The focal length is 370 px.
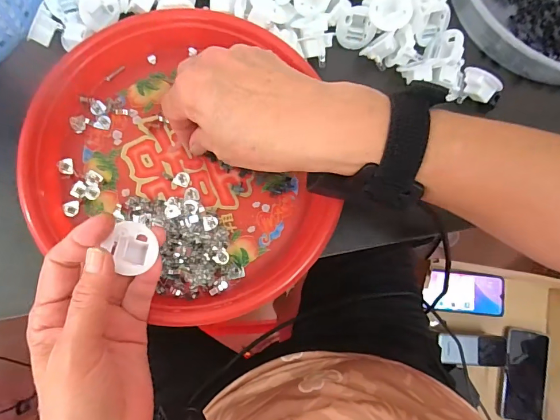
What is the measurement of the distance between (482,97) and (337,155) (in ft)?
0.661

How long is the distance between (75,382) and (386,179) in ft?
0.634

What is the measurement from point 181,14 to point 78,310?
0.240 m

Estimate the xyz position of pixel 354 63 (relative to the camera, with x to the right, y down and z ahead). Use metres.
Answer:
(0.064, -0.128, 0.347)

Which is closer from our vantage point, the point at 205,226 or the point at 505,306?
the point at 205,226

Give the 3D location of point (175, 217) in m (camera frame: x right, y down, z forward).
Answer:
(-0.082, 0.007, 0.287)

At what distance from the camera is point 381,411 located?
0.919 ft

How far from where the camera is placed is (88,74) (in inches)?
11.69

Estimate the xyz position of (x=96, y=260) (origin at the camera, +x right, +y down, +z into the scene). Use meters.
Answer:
(-0.102, 0.028, 0.198)

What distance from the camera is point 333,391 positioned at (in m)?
0.302

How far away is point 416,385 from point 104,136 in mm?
347

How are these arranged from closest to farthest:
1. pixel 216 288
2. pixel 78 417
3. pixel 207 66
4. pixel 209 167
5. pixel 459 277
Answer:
pixel 78 417 → pixel 207 66 → pixel 216 288 → pixel 209 167 → pixel 459 277

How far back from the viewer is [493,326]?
2.392 feet

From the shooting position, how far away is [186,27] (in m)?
0.303

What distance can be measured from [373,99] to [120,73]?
22.4cm

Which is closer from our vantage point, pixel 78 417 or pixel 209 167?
pixel 78 417

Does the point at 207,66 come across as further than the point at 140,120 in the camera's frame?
No

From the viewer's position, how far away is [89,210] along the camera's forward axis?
0.954 ft

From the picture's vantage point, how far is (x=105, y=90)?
313mm

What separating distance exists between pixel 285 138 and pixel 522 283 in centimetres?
74.4

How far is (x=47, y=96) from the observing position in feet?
0.911

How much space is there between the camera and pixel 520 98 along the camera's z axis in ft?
1.230

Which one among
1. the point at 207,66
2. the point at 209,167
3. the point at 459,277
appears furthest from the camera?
the point at 459,277
